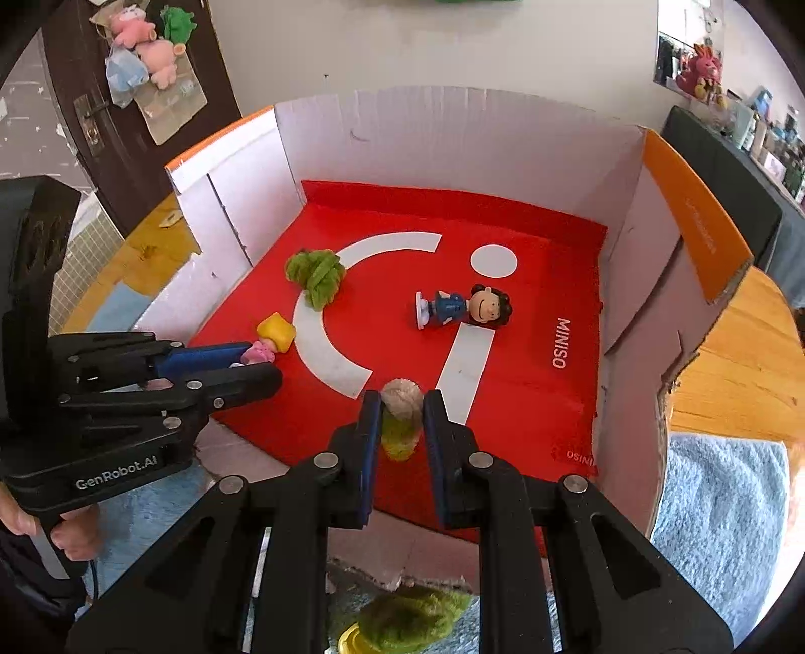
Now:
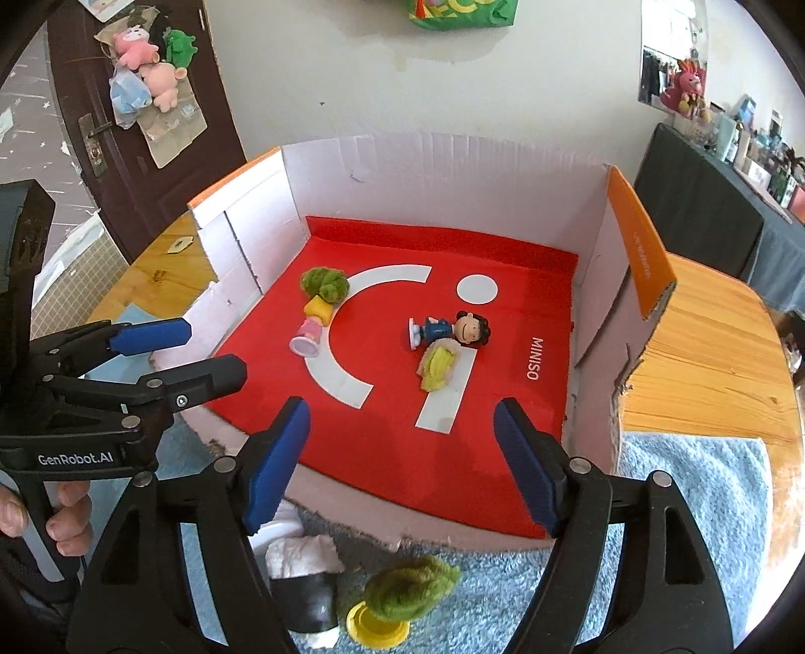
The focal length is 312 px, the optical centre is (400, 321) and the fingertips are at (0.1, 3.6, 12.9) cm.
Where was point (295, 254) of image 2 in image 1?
[289, 222]
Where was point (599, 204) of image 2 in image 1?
[632, 170]
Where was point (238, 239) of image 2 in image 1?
[223, 205]
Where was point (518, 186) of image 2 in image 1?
[540, 147]
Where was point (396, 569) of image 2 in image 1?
[397, 596]
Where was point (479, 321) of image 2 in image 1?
[499, 296]
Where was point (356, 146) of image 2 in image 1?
[357, 100]
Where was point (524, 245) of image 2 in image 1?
[546, 213]
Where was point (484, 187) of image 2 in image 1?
[502, 145]
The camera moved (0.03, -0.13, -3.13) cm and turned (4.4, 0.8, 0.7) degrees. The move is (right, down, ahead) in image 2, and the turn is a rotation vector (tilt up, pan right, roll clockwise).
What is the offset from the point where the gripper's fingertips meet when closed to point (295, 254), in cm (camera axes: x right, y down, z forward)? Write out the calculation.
Match in image 1: (289, 222)
Lens distortion: too large to triangulate
Depth ≈ 29.8 cm
Right of the camera ≈ -10.7 cm
Down from the camera ≈ -6.7 cm
Offset = (right, down, depth) - fingertips = (-10.7, -6.7, 29.8) - (0.1, 3.6, 12.9) = (-10.8, -10.3, 16.9) cm
Between the fingers? no
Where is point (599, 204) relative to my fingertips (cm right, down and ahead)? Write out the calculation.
Match in image 1: (632, 170)
Lens distortion: too large to triangulate
Depth ≈ 17.3 cm
Right of the camera ≈ 13.9 cm
Down from the camera ≈ -8.1 cm
Offset = (right, down, depth) - fingertips = (13.9, -8.1, 17.3) - (0.1, 3.6, 12.9) = (13.8, -11.7, 4.4) cm
Between the fingers? no
